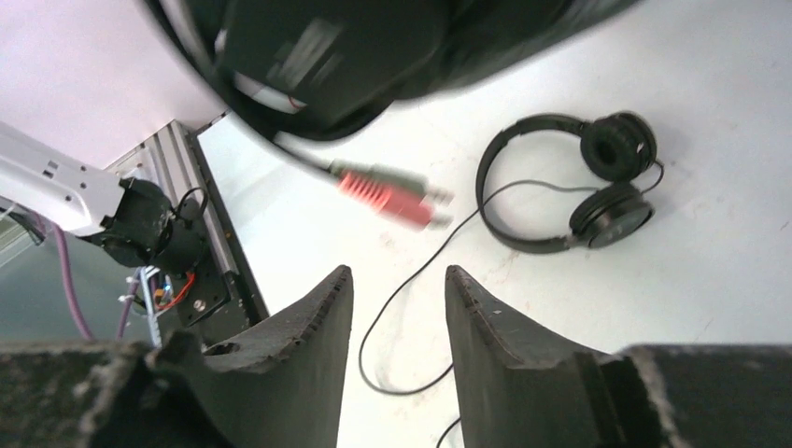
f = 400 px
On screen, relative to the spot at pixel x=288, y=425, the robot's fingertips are higher.
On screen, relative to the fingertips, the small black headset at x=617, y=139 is higher.
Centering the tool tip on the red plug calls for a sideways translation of 0.010 meters to the left.
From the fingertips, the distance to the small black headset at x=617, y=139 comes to 0.319 meters.
